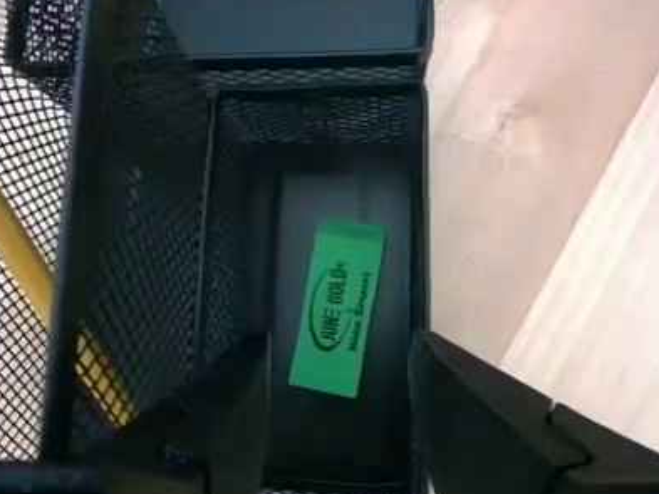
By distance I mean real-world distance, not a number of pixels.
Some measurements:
The direct distance between the spot at pixel x=89, y=241 and the spot at pixel x=495, y=473 works out to 6.0 cm.
Comparing the spot at pixel x=624, y=146 and the spot at pixel x=89, y=241, the more distant object is the spot at pixel x=624, y=146.
The distance between the lens and the spot at pixel x=307, y=297 is 15.0 cm.
